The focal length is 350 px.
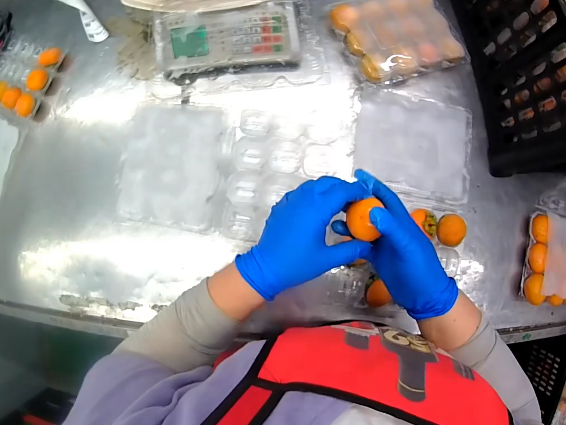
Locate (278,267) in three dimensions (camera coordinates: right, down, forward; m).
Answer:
(-0.005, 0.054, 0.337)

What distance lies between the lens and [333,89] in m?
0.534

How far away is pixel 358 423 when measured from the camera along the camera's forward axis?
0.654 feet

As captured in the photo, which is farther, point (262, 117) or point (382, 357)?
point (262, 117)

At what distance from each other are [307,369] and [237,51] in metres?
0.458

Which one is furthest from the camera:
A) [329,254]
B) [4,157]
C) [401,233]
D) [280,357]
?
[4,157]

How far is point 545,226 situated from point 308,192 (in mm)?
466

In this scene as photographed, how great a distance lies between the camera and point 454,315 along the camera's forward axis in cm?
32.0

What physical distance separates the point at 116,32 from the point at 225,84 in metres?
0.254

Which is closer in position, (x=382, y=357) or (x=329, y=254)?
(x=382, y=357)

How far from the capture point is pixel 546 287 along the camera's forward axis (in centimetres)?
47.1

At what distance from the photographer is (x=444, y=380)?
0.775 feet

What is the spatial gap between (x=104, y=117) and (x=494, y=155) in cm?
67.0

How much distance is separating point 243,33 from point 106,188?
0.335 meters

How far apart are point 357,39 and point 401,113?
0.453ft

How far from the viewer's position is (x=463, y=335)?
0.311 m

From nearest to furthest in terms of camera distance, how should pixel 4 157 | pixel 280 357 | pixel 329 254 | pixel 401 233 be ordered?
pixel 280 357
pixel 401 233
pixel 329 254
pixel 4 157

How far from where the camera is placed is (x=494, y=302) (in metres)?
0.521

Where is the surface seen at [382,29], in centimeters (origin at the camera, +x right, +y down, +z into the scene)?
(16.9, -29.6, 49.2)

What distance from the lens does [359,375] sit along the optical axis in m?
0.229

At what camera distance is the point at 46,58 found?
51.0 cm

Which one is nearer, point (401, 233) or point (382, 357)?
point (382, 357)

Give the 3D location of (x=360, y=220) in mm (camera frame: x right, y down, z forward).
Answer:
(81, 7, 355)
